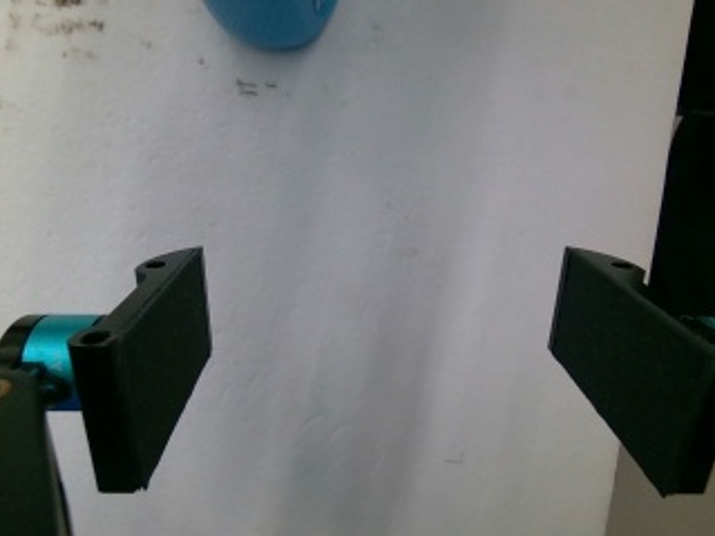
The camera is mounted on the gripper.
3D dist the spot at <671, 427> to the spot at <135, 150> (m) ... 0.192
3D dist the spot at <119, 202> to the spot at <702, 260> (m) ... 0.328
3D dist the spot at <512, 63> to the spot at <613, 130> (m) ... 0.046
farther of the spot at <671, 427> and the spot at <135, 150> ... spot at <135, 150>
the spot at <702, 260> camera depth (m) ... 0.304
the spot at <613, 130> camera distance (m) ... 0.189
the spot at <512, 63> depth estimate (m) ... 0.188
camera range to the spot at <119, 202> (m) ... 0.190
